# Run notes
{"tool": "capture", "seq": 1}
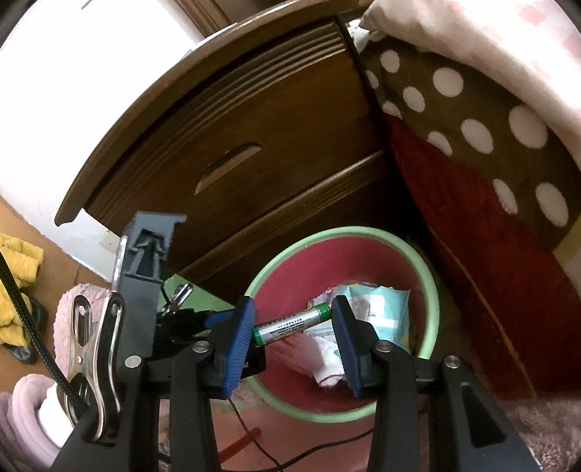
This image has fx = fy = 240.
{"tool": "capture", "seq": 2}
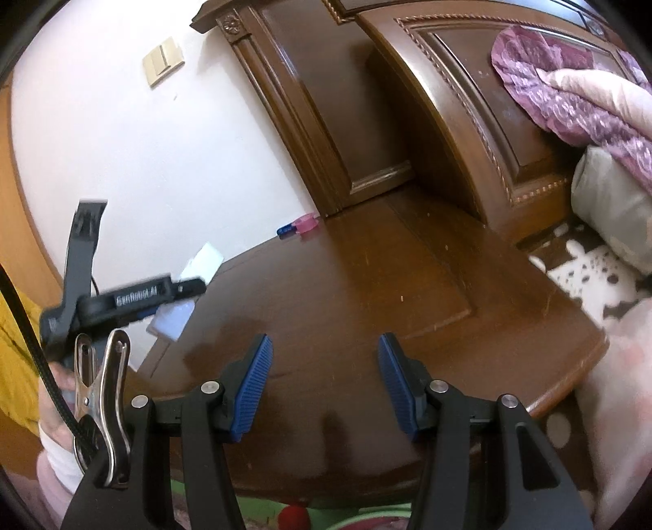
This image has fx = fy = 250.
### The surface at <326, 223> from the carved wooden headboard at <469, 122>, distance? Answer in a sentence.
In the real scene, the surface at <326, 223> and the carved wooden headboard at <469, 122> are separated by 0.255 meters, point to point.

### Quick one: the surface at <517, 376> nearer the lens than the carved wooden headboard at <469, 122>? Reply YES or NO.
YES

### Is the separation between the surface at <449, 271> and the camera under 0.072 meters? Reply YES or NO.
NO

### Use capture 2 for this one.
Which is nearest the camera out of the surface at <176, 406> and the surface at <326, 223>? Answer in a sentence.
Of the surface at <176, 406> and the surface at <326, 223>, the shallower in depth is the surface at <176, 406>.

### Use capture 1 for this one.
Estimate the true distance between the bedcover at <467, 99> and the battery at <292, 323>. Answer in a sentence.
Measured point to point, the bedcover at <467, 99> and the battery at <292, 323> are 0.195 meters apart.

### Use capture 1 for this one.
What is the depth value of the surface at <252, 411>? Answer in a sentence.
The estimated depth of the surface at <252, 411> from the camera is 0.446 meters.

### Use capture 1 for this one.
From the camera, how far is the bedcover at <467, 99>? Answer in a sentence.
The camera sees the bedcover at <467, 99> at a depth of 0.115 meters.

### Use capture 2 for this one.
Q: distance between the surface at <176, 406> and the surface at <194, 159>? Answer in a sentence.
The surface at <176, 406> and the surface at <194, 159> are 0.452 meters apart.

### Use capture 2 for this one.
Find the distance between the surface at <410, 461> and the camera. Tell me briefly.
The surface at <410, 461> is at a depth of 0.081 meters.

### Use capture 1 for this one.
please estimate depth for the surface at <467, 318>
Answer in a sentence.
The distance from the camera to the surface at <467, 318> is 0.290 meters.

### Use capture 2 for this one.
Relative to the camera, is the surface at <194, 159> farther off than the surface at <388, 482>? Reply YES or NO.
YES

